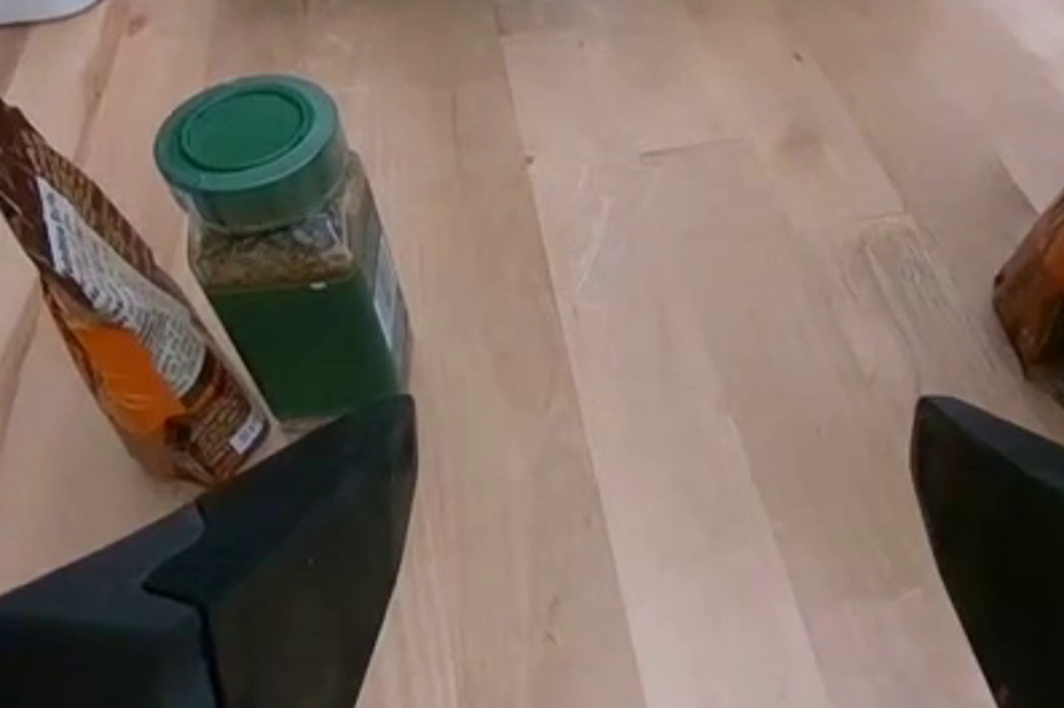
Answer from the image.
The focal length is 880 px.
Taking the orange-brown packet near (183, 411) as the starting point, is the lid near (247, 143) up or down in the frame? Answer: up
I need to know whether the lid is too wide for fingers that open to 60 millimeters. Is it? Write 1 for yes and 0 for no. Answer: 0
